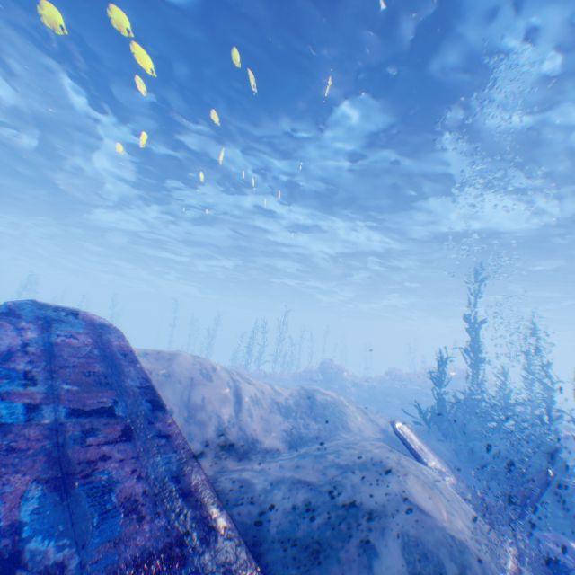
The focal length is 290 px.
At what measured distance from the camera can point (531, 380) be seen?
14016 millimetres

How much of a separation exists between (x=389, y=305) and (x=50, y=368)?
4339 cm

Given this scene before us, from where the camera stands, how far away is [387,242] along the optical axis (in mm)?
21359

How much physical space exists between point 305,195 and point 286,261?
1304cm

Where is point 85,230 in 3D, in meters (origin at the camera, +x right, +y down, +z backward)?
(-20.10, -5.69, -28.66)

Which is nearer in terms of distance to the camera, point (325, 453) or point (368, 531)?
point (368, 531)

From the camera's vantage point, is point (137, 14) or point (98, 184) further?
point (98, 184)

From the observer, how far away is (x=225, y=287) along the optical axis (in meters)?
46.7

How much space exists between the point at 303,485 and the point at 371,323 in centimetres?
6248

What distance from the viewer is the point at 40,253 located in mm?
42031

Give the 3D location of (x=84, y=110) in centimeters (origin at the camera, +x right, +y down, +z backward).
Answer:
(-885, -775, -1256)

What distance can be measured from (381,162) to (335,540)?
13.5 metres

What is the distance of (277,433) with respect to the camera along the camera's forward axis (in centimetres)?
775

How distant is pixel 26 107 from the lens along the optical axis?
12914 mm

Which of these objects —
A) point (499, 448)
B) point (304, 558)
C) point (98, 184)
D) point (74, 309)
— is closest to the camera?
point (304, 558)

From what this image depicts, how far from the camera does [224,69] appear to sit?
9.79 meters

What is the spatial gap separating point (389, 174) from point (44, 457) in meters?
15.1

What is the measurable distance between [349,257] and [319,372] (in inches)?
410

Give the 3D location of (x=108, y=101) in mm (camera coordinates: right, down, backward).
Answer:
(-7437, -7698, -11930)

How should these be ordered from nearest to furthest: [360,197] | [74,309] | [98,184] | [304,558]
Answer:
[304,558] → [74,309] → [360,197] → [98,184]

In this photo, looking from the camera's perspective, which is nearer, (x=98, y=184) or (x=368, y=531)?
(x=368, y=531)

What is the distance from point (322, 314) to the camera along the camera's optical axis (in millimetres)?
61531

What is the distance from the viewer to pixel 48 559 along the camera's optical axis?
246 centimetres
